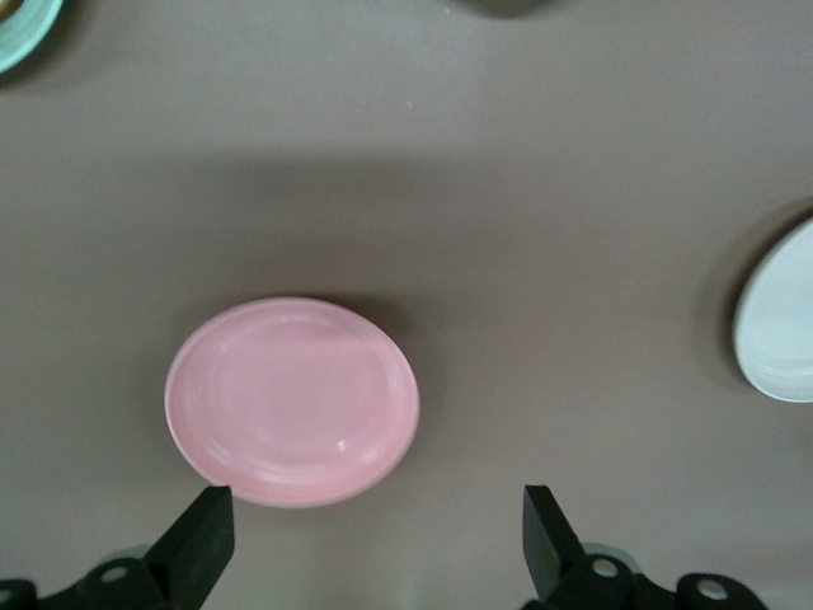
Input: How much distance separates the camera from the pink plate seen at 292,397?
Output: 413 millimeters
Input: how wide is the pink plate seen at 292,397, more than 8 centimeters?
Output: yes
